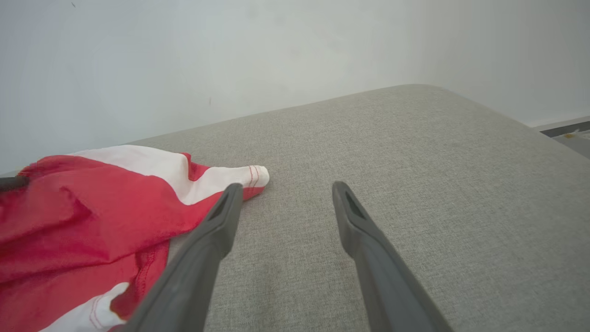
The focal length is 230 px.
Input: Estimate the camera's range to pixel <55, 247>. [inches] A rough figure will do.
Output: About 7 inches.
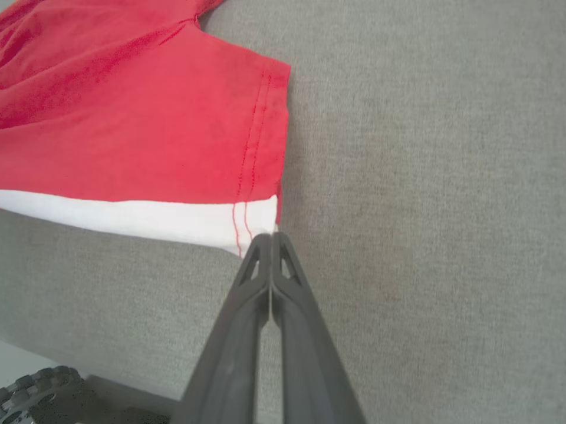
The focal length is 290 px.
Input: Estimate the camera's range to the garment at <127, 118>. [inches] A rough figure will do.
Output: About 9 inches.
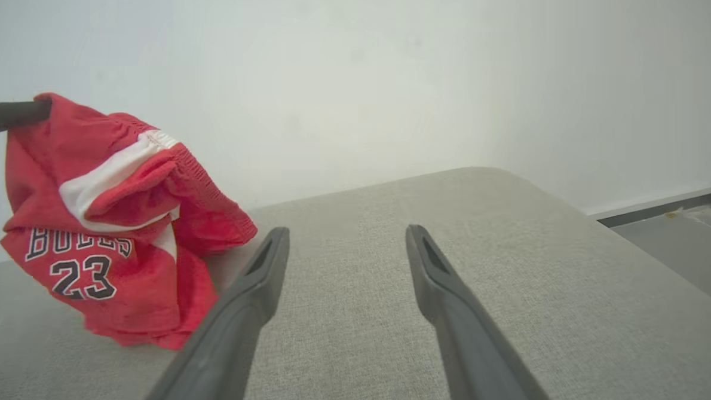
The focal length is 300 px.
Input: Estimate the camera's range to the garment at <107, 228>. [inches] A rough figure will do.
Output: About 8 inches.
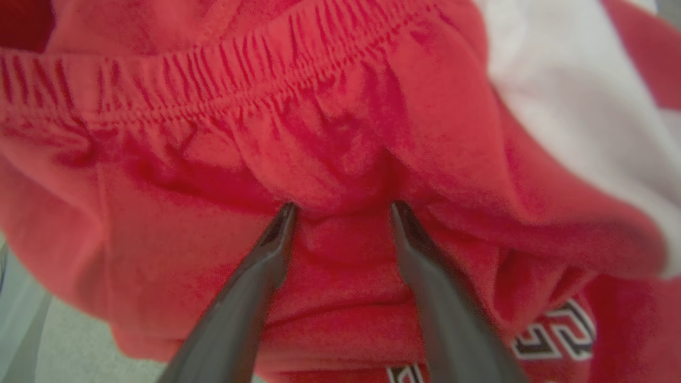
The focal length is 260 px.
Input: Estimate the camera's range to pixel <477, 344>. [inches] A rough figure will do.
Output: About 2 inches.
